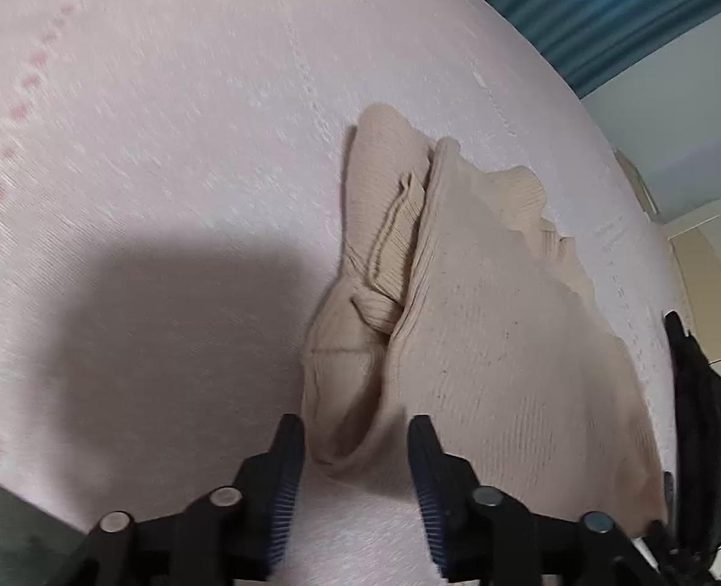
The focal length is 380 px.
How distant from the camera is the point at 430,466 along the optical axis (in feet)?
0.28

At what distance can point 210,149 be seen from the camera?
0.543ft

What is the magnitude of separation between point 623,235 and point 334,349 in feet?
2.60

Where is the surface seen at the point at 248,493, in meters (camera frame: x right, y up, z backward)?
(-0.024, -0.043, -0.070)

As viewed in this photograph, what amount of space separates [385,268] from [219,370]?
9.2cm

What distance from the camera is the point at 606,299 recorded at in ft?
1.40

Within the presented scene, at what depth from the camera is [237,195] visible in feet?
0.54

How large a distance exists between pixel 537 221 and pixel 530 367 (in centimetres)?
16.5

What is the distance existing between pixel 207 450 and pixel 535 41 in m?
2.33

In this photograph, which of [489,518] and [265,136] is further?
[265,136]

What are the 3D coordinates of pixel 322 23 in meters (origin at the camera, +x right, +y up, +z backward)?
(-0.034, 0.252, -0.283)

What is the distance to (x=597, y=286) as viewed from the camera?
0.41 meters

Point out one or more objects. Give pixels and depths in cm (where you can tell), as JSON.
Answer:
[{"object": "black jacket", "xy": [708, 425]}, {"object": "beige knit sweater", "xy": [509, 346], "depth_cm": 20.8}, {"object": "pink bedspread", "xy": [130, 162], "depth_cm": 13.9}]

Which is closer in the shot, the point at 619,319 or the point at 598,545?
the point at 598,545

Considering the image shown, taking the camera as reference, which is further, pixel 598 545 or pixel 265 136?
pixel 265 136

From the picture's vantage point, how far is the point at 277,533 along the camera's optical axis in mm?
64

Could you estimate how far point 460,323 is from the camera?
191 mm

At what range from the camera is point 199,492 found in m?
0.11
